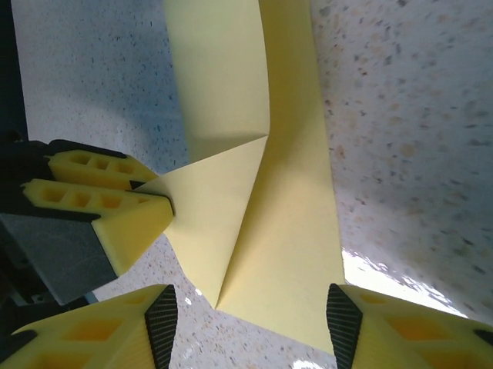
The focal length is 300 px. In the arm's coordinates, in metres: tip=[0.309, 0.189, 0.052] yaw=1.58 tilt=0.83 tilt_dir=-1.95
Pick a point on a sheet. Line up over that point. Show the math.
Sheet: at (254, 231)
Spot straight below the gripper: (330, 257)
Error right in the image ≈ -0.044 m
Error up in the image ≈ 0.001 m
Image right, in the arm's axes = (cos(yaw), sin(yaw)) = (cos(1.58), sin(1.58)) = (-0.009, 1.000)
Image up, in the arm's axes = (-sin(yaw), cos(yaw)) = (-1.000, -0.009)
Move = error right × image right + error up × image up = -0.044 × (-0.009, 1.000) + 0.001 × (-1.000, -0.009) = (-0.001, -0.044) m
New position = tip + move = (0.309, 0.189) + (-0.001, -0.044) = (0.308, 0.145) m
Length of the move = √((-0.001)² + (-0.044)²) = 0.044 m
Already lined up (within 0.02 m)? 0.044 ≥ 0.02, so no
